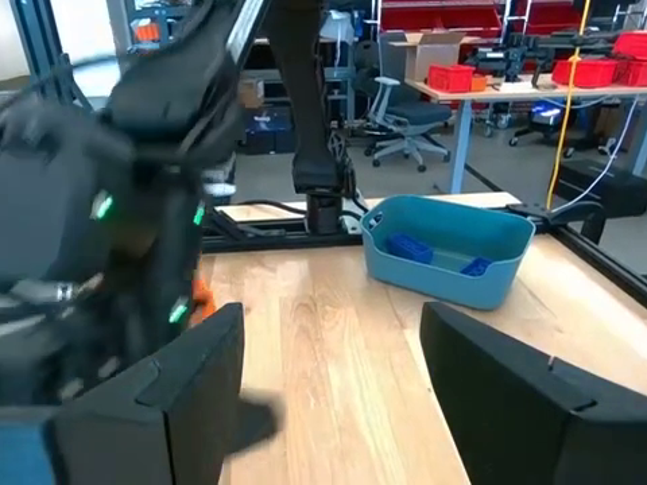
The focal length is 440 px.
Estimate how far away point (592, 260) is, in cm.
60.0
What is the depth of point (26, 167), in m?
0.18
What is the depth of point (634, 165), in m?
2.77
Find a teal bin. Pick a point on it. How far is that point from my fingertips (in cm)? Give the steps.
Where the fingertips would meet: at (333, 318), depth ≈ 10.9 cm
Teal bin: at (469, 233), depth ≈ 61.2 cm
Forward = object depth − fingertip depth = 61.2 − 10.9 = 50.3 cm
Right of the fingertips ≈ 24.1 cm
Down from the fingertips ≈ -3.3 cm
Straight-line distance = √(forward² + right² + down²) = √(50.3² + 24.1² + (-3.3)²) = 55.9 cm
